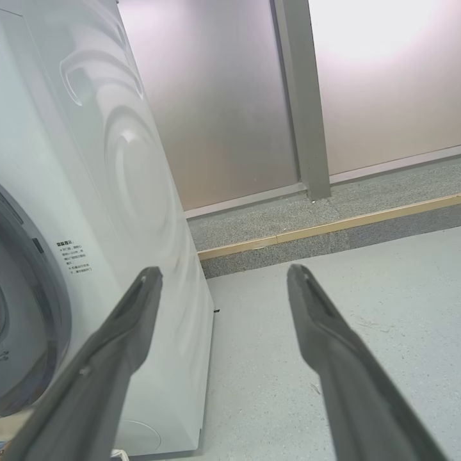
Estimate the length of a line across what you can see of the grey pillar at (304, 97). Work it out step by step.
Actual span ≈ 11.1 cm
Opposite edges: (289, 100), (319, 95)
Span in pixels = √((319 - 289)² + (100 - 95)²) = 30 px
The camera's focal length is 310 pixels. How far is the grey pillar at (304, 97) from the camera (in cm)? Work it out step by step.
Distance = focal length · actual span / span in pixels = 310 · 11.1 / 30 = 114.7 cm
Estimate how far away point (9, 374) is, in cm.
46.7
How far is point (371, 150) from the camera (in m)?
1.335
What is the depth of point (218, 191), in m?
1.425
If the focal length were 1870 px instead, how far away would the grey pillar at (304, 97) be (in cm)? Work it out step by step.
Distance = focal length · actual span / span in pixels = 1870 · 11.1 / 30 = 691.9 cm
